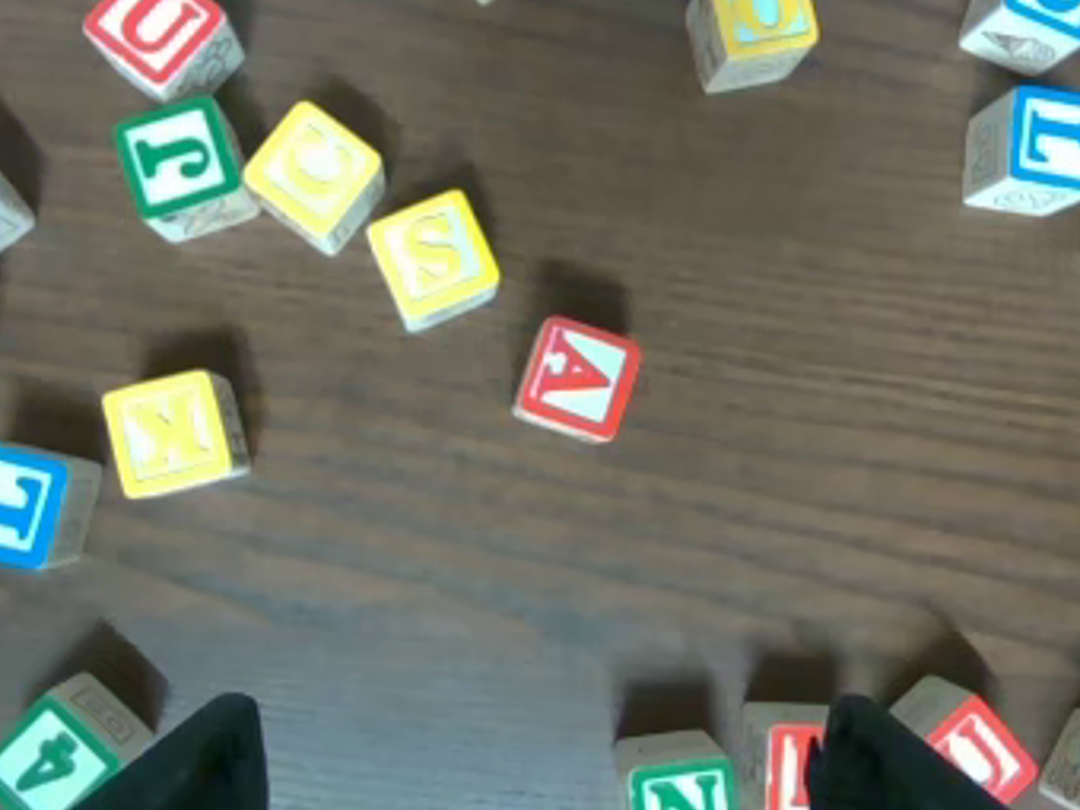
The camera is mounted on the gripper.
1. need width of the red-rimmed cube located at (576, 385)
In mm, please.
30 mm
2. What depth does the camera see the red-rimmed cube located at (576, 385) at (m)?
0.295 m
